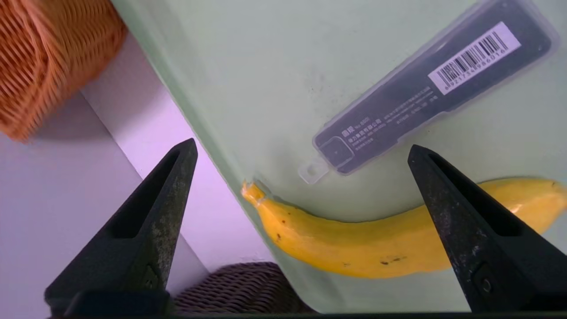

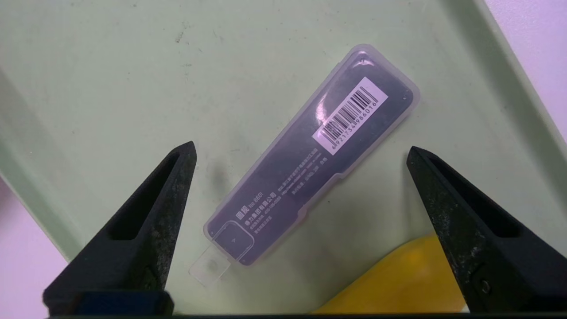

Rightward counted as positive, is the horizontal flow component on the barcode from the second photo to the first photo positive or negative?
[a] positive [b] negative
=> a
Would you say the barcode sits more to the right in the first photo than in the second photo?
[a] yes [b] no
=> a
